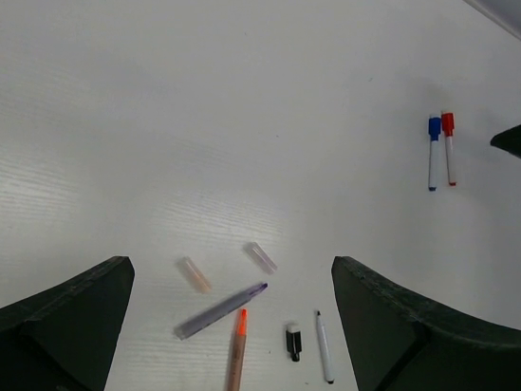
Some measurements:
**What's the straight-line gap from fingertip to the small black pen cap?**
The fingertips are 11.1 in from the small black pen cap.

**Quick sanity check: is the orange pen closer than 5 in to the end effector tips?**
No.

